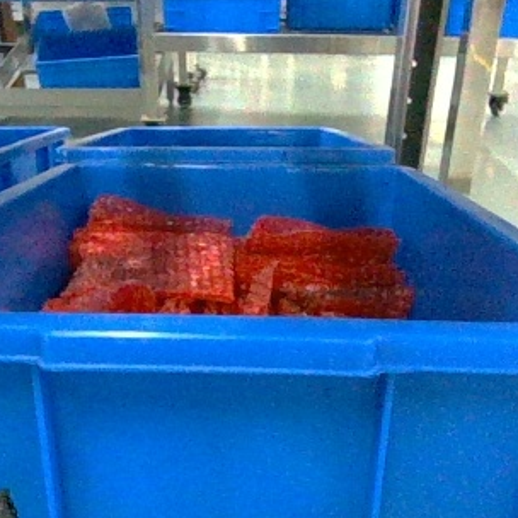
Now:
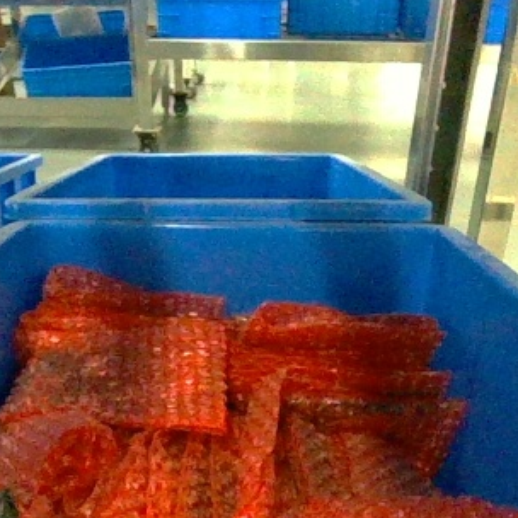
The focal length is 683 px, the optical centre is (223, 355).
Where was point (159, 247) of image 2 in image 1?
[179, 183]
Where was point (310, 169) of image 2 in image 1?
[303, 137]
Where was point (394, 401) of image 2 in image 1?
[360, 289]
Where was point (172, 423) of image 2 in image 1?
[195, 292]
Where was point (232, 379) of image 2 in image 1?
[237, 271]
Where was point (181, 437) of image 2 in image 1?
[201, 304]
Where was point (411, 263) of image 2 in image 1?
[378, 196]
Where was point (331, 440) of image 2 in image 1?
[312, 315]
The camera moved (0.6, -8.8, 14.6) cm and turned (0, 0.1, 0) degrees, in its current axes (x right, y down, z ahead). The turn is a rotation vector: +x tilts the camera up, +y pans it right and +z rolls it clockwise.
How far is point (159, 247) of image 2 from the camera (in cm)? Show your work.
Same point in image 1: (179, 183)
Lens distortion: small
Corrected for the turn = (179, 183) rotated by (0, -0.1, 0) degrees = (178, 183)
Parallax in y = 183 - 247 = -64 px
Pixels from centre = 183 - 355 = -172 px
Depth = (focal length * move down - pixels from centre * move ahead) / parallax = (683 * (-8.8) - (-172) * 14.6) / (-64) = (-6010.4 - (-2511.2)) / (-64) = -3499.2 / (-64) = 54.7 cm
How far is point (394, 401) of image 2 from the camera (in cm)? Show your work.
Same point in image 1: (360, 289)
Lens distortion: small
Corrected for the turn = (360, 289) rotated by (0, -0.1, 0) degrees = (359, 289)
Parallax in y = 289 - 401 = -112 px
Pixels from centre = 289 - 355 = -66 px
Depth = (focal length * move down - pixels from centre * move ahead) / parallax = (683 * (-8.8) - (-66) * 14.6) / (-112) = (-6010.4 - (-963.6)) / (-112) = -5046.8 / (-112) = 45.1 cm
